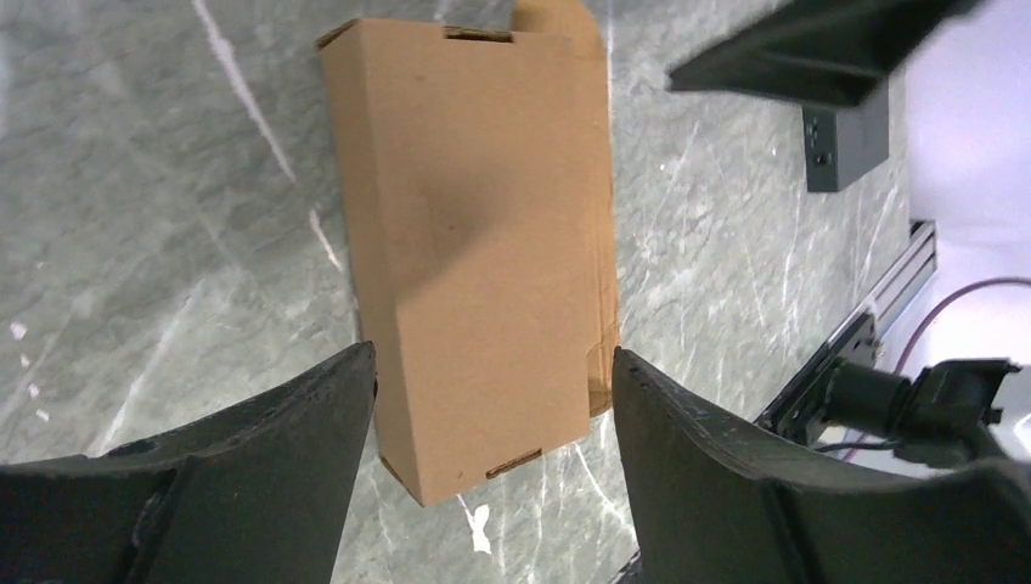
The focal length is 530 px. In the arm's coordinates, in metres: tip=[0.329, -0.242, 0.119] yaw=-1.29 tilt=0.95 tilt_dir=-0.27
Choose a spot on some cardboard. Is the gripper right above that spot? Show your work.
Cardboard: at (467, 170)
Spot straight below the gripper: (408, 327)
Offset right in the picture ≈ 0.023 m
Offset up in the picture ≈ 0.058 m
Picture right, in the arm's axes = (cos(yaw), sin(yaw)) = (cos(-1.29), sin(-1.29)) = (0.277, -0.961)
Picture up, in the arm's axes = (-sin(yaw), cos(yaw)) = (0.961, 0.277)
Move = offset right * picture right + offset up * picture up = 0.023 * (0.277, -0.961) + 0.058 * (0.961, 0.277) = (0.062, -0.006) m
Target = tip + move = (0.329, -0.242) + (0.062, -0.006) = (0.391, -0.248) m
Length of the move = sqrt(0.062^2 + (-0.006)^2) = 0.062 m
Lined up (within 0.02 m)? 0.062 >= 0.02, so no
